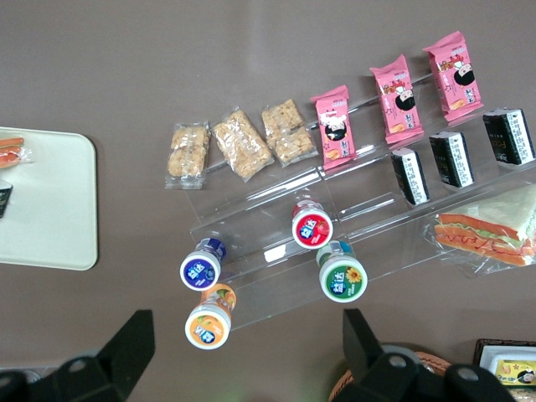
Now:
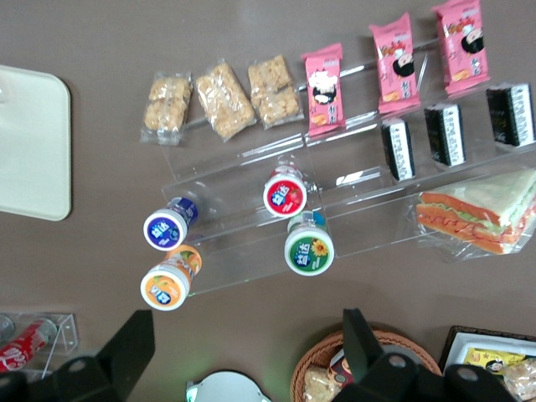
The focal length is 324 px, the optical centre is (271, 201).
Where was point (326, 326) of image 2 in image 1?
hidden
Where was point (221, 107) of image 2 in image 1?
[239, 150]
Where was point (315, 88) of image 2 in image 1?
[327, 126]
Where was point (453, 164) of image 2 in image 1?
[463, 185]
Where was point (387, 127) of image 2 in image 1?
[399, 157]
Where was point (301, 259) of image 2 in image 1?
[337, 287]
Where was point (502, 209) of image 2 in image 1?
[518, 225]
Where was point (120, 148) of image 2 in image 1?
[143, 195]
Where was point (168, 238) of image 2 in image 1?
[204, 278]
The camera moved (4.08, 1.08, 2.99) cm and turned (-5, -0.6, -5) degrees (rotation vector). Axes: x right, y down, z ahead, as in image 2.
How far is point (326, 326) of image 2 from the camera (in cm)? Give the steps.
Same point in image 1: hidden, so can't triangulate
Depth ~ 65.1 cm
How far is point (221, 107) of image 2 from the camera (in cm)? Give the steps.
Same point in image 1: (239, 150)
Lens distortion: small
Corrected for the turn = (239, 150) rotated by (5, 0.6, 5) degrees = (248, 118)
Disparity in x = 248 - 221 = 27 px
Pixels from centre = 248 - 271 = -23 px
Depth = (focal length * move right - pixels from centre * move ahead) / disparity = (324 * 4.08 - (-23) * 2.99) / 27 = (1321.92 - (-68.77)) / 27 = 1390.69 / 27 = 51.5 cm
